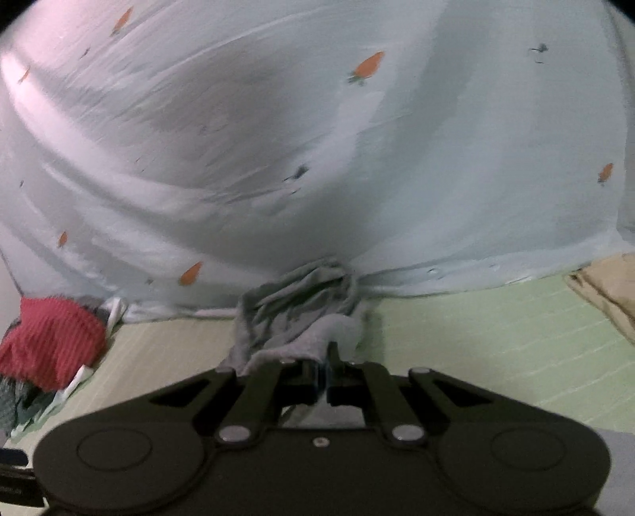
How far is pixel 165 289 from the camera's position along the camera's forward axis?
0.566 m

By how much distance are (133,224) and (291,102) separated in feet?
1.234

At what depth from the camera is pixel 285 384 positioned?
8.8 cm

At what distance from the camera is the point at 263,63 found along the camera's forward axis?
35.1cm

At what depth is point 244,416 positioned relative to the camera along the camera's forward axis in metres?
0.062

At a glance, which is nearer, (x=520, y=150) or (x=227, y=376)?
(x=227, y=376)

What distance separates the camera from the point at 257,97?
37.7cm

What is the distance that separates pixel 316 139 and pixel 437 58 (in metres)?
0.220

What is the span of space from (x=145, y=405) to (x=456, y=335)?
37.7cm

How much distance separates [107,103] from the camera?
15.03 inches

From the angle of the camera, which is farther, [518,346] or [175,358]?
[175,358]

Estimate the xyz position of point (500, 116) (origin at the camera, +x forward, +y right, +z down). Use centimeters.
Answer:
(34.1, 26.7, -23.9)

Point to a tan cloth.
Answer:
(607, 290)

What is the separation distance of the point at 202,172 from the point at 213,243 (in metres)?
0.126

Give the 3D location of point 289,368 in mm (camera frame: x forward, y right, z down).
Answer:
(95, -11, 31)

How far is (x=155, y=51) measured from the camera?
0.344 metres

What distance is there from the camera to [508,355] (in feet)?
0.985
